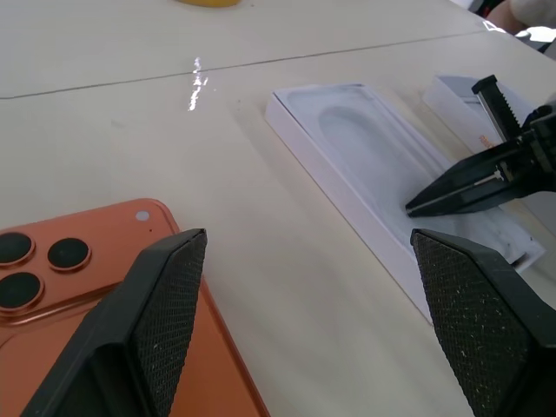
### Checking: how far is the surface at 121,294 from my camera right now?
It's roughly 0.065 m from the lens.

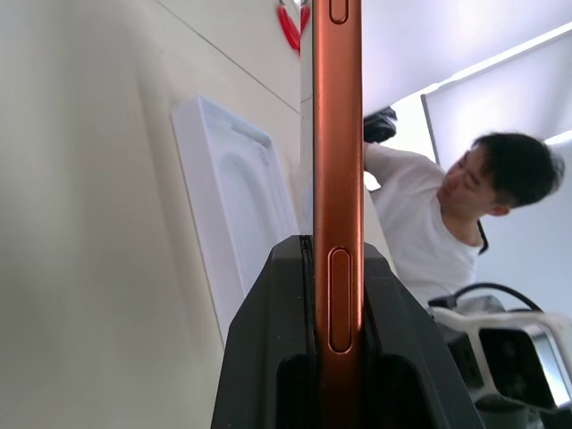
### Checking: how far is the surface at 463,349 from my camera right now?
It's roughly 0.219 m from the lens.

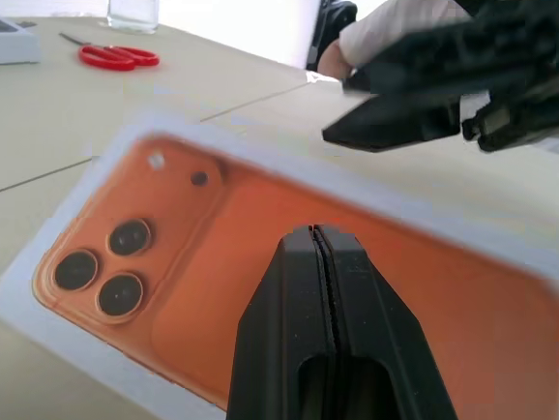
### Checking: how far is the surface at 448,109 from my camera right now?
It's roughly 0.186 m from the lens.

